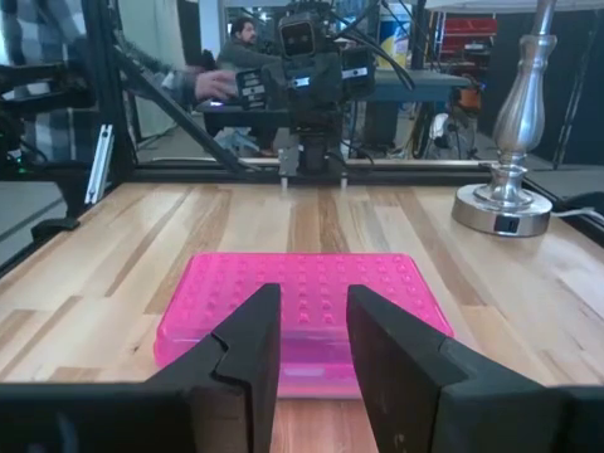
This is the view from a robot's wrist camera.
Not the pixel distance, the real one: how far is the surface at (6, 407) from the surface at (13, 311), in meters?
0.442 metres
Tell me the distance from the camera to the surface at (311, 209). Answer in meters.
0.644 metres
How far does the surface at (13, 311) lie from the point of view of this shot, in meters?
0.385 metres
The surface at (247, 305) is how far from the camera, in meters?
0.090 metres
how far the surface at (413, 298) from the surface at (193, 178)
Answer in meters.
0.553 metres
